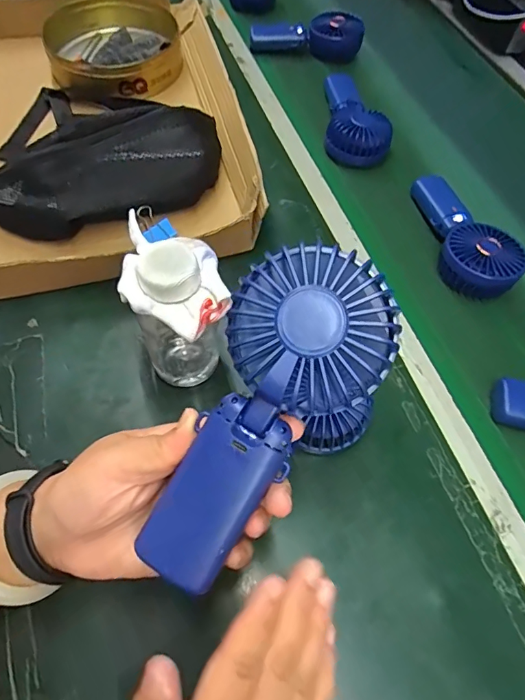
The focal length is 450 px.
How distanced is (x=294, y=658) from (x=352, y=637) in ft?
0.52

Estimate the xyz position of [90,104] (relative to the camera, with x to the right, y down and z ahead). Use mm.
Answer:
(-235, -336, 609)

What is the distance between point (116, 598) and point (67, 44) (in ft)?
2.45

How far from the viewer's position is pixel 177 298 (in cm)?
31.7

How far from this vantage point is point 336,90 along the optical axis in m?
0.64

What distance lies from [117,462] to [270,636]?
0.11 m

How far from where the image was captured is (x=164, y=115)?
500 mm

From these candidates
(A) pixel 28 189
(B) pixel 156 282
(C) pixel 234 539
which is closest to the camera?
(C) pixel 234 539

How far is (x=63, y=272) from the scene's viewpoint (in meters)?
0.44

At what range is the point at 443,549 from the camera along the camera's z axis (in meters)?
0.37

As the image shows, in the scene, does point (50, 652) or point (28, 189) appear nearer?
point (50, 652)

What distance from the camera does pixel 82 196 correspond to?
47.1cm

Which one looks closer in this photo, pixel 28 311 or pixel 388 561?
pixel 388 561

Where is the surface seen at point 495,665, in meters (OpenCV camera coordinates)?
(0.167, 0.225, 0.327)

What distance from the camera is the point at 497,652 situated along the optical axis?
1.086ft

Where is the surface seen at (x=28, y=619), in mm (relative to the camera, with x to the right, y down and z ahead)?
(-172, 198, 332)

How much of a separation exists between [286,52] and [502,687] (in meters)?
0.84

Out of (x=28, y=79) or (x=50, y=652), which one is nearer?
(x=50, y=652)

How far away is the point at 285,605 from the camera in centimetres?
21.1

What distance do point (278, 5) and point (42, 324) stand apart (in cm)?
73.7

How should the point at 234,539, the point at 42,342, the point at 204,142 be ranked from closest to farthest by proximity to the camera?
the point at 234,539 → the point at 42,342 → the point at 204,142

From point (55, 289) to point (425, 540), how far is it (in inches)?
16.57

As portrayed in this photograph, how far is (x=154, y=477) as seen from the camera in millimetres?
232
